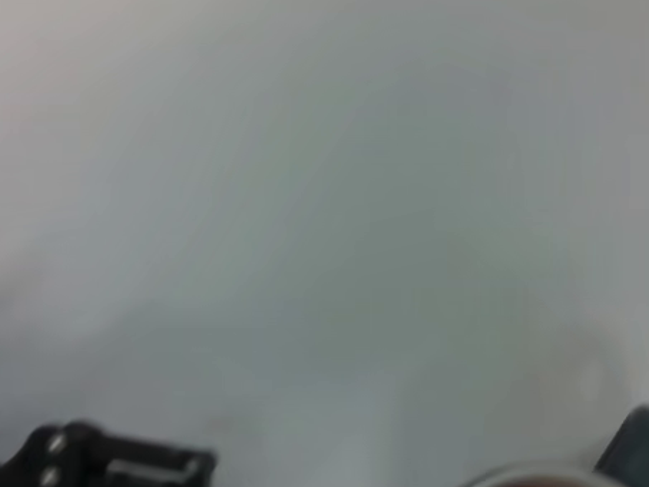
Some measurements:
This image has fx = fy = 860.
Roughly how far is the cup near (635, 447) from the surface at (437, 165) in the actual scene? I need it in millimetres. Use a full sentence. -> In the real scene, the cup near (635, 447) and the surface at (437, 165) are separated by 159mm, point to point.
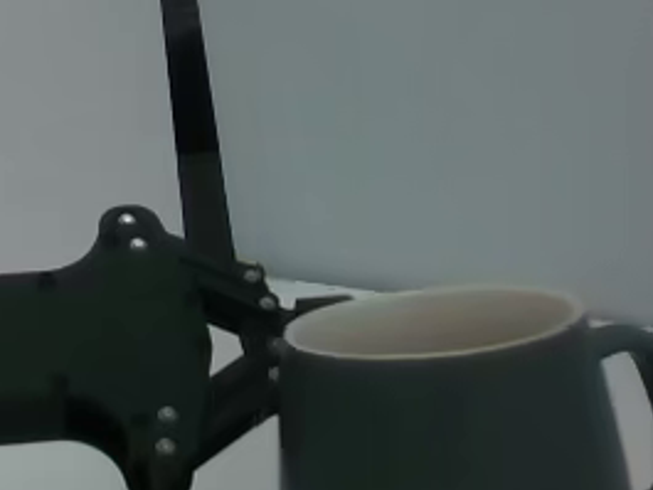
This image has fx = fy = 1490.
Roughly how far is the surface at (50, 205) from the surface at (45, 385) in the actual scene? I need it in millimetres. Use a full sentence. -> In the real scene, the surface at (50, 205) and the surface at (45, 385) are separated by 555mm, point to point.
